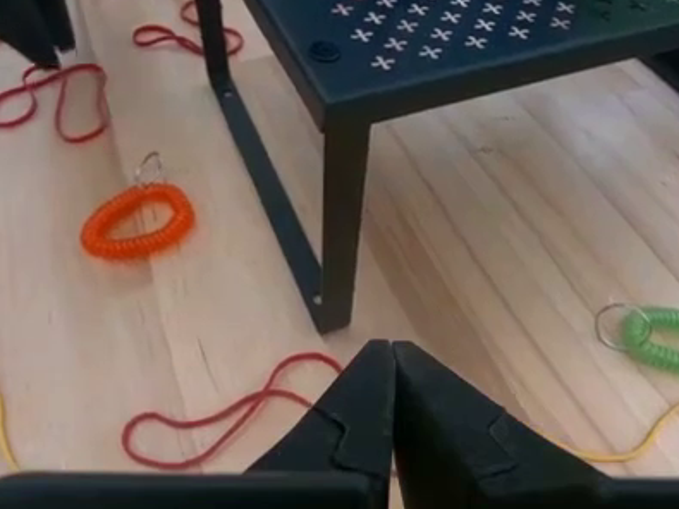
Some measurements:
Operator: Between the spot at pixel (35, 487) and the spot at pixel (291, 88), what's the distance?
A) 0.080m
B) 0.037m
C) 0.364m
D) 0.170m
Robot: C
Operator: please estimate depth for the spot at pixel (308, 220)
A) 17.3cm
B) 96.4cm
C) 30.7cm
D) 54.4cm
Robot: C
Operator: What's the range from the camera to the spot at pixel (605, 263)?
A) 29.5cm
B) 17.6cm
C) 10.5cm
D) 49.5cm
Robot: A
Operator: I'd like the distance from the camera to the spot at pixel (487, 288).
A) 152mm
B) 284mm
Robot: B
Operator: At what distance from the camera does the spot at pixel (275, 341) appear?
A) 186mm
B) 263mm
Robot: B
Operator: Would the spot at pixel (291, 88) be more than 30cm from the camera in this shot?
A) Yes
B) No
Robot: A
